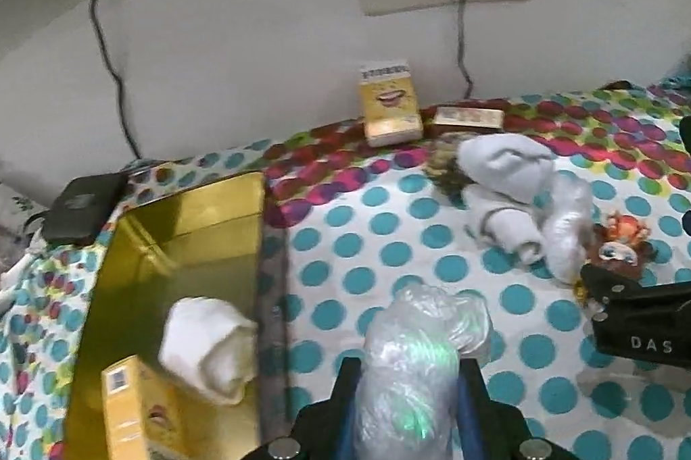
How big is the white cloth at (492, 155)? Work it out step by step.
Real span ≈ 6.4 cm
Edges: (461, 142), (549, 181)
Span in the image = √((549 − 461)² + (181 − 142)²) = 96 px
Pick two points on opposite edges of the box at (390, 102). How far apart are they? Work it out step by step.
Real span ≈ 5.1 cm
Edges: (363, 107), (417, 99)
Span in the image = √((417 − 363)² + (107 − 99)²) = 55 px
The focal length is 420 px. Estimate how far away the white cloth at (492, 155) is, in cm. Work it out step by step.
Distance from the camera = focal length × real span / span in the image = 420 × 6.4 / 96 = 28.0 cm
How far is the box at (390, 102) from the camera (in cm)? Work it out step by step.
Distance from the camera = focal length × real span / span in the image = 420 × 5.1 / 55 = 38.9 cm
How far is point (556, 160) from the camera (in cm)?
35.4
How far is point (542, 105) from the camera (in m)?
0.412
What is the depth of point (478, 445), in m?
0.080
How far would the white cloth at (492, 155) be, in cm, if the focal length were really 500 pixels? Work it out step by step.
Distance from the camera = focal length × real span / span in the image = 500 × 6.4 / 96 = 33.3 cm
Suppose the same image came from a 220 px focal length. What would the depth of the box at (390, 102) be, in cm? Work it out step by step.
Distance from the camera = focal length × real span / span in the image = 220 × 5.1 / 55 = 20.4 cm
